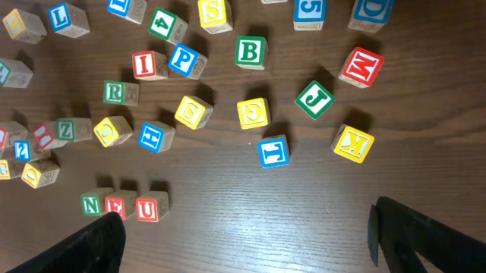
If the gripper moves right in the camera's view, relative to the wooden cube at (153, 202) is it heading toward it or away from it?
away from it
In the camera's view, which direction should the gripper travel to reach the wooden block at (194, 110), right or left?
left
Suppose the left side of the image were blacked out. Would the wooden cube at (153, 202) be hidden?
yes
